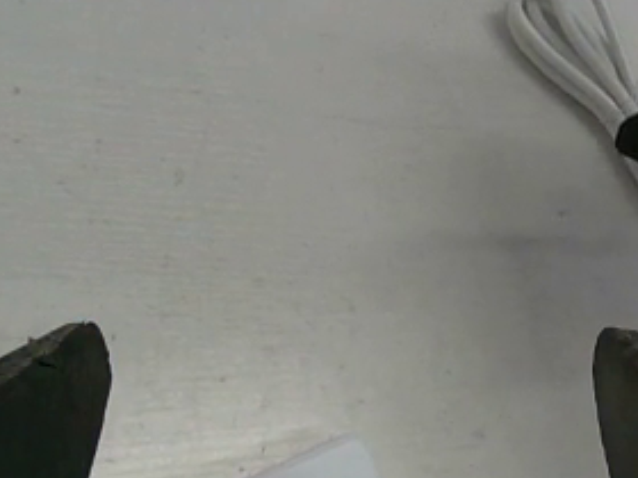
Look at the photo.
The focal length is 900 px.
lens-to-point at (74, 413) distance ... 14.0 cm
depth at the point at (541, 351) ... 40.6 cm
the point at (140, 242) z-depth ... 35.0 cm
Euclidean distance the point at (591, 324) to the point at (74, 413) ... 33.1 cm
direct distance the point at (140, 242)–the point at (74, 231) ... 2.5 cm
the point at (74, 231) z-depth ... 34.2 cm
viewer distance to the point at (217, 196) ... 37.1 cm
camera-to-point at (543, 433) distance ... 38.9 cm
